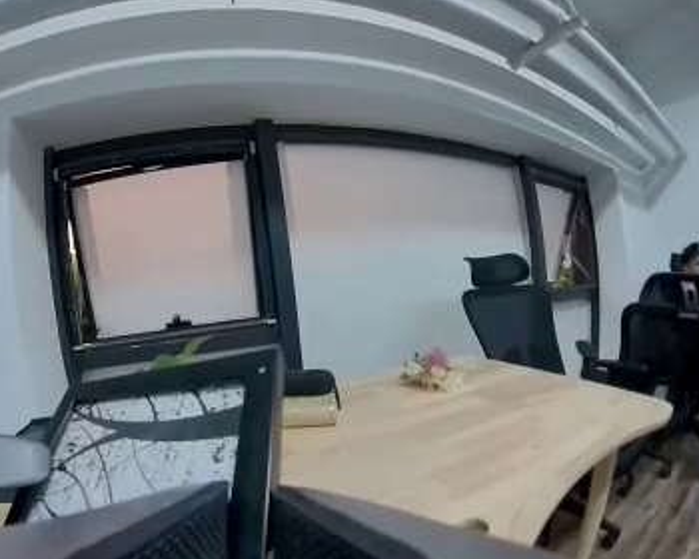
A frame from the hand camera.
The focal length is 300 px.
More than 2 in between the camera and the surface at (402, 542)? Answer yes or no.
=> Yes
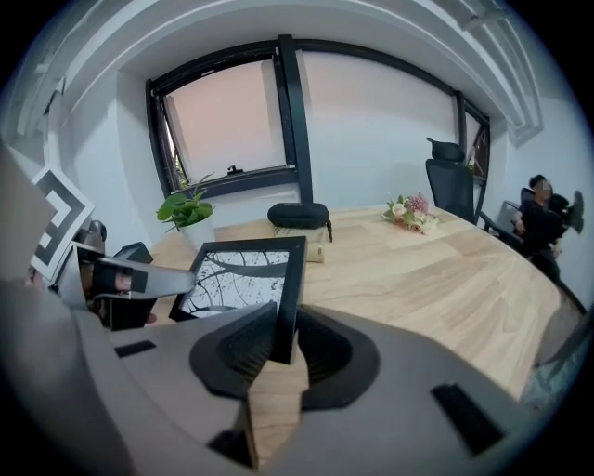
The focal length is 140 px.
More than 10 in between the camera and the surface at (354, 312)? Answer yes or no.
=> No
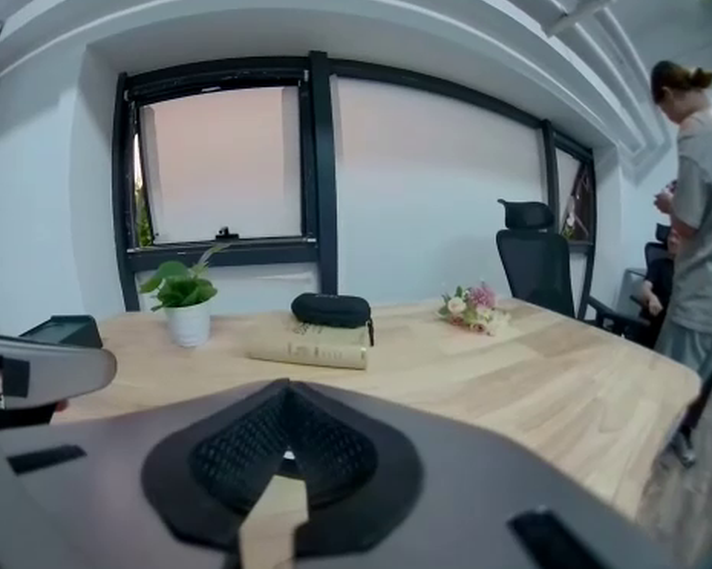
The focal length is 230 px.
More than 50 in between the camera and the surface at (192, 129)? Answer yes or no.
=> No
